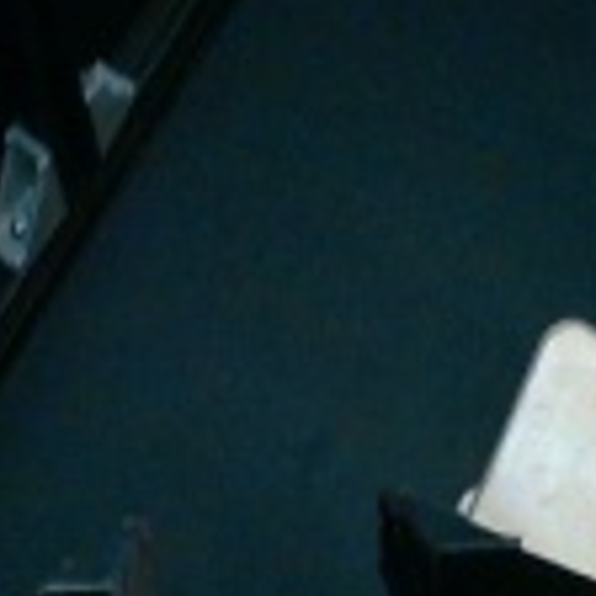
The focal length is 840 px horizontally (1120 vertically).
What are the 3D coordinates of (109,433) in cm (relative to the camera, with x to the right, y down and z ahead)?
(-8.7, 4.7, 37.6)

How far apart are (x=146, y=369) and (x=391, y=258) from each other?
4.94 inches

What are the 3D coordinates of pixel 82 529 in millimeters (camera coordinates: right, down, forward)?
(-97, 78, 366)

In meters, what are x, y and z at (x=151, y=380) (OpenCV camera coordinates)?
(-0.069, 0.029, 0.387)

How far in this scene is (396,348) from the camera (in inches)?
15.52

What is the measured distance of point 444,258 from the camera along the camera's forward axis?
417mm

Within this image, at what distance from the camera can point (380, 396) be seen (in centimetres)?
38.6

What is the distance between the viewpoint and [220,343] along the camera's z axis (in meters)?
0.40

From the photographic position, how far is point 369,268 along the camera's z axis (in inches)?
16.19

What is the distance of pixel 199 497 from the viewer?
1.198 feet

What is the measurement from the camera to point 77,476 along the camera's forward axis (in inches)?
14.50

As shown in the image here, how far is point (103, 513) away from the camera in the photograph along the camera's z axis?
368mm

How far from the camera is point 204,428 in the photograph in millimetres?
378
